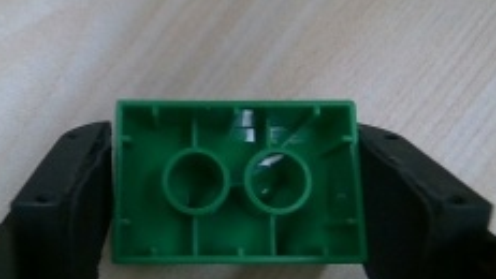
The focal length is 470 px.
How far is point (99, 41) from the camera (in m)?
0.122
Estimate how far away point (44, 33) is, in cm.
12.3
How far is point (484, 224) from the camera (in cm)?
6.8
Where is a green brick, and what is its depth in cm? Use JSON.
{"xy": [237, 185], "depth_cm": 8.8}
